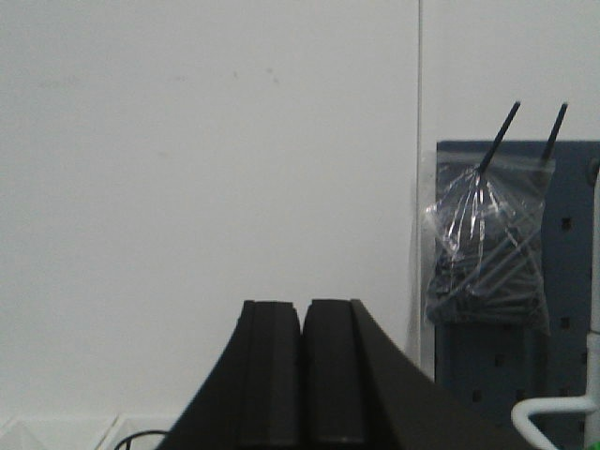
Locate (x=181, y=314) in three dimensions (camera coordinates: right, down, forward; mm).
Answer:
(-193, 166, 734)

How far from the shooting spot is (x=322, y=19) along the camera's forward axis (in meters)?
0.736

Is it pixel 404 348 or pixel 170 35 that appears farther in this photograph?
pixel 404 348

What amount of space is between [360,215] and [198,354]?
0.342m

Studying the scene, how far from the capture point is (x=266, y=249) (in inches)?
29.09

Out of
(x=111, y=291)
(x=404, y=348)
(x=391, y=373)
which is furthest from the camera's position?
(x=404, y=348)

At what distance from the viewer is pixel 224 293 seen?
737mm

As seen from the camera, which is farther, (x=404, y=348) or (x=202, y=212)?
(x=404, y=348)

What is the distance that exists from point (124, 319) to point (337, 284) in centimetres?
34.1

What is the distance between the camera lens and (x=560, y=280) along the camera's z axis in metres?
0.739

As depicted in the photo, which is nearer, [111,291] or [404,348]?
[111,291]

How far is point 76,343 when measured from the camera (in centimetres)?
72.4

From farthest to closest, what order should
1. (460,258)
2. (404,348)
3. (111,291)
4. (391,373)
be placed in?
1. (404,348)
2. (111,291)
3. (460,258)
4. (391,373)

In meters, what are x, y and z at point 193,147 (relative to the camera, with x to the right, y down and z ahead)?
(-0.172, -0.097, 0.728)

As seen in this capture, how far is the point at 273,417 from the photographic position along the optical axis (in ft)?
0.239

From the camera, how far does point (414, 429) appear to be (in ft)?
0.216

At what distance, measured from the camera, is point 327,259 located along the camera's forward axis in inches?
29.40

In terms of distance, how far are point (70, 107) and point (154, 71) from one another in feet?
0.452

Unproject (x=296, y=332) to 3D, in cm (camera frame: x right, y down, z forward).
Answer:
(-0.1, 2.6, 9.8)

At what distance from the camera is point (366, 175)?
2.453ft

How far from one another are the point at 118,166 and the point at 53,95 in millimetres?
144

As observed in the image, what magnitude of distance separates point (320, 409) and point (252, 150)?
2.209 ft
